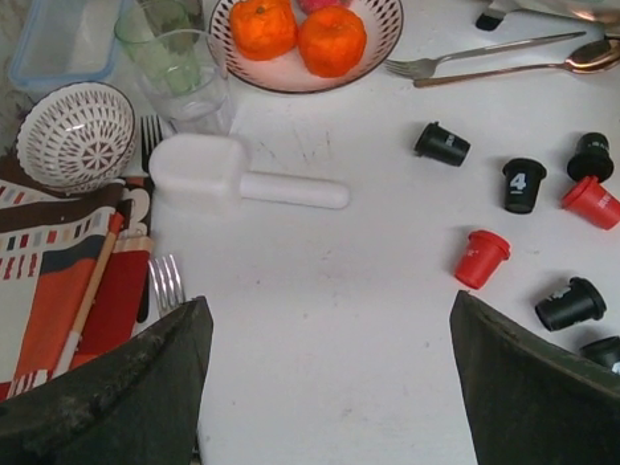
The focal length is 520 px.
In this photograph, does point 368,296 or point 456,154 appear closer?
point 368,296

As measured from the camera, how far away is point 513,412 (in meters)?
0.106

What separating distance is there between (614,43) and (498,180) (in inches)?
7.96

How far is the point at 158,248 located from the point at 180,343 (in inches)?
14.58

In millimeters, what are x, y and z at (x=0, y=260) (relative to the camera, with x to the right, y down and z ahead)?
(-282, 25, 463)

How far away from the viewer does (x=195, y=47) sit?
0.489 meters

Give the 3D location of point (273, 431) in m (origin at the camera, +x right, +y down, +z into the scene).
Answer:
(-0.028, 0.152, 0.396)

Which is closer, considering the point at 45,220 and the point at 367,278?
the point at 367,278

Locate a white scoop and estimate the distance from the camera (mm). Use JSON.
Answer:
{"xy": [237, 172], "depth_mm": 468}

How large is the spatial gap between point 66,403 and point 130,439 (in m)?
0.018

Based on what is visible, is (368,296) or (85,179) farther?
(85,179)

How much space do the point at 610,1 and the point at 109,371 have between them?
22.94 inches

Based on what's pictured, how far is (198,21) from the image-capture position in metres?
0.557

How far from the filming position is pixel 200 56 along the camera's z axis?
49.4 cm

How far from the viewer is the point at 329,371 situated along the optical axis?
413mm

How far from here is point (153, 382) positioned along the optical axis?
0.340 feet

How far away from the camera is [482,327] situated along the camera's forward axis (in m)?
0.122

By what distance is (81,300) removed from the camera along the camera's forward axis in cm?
42.3
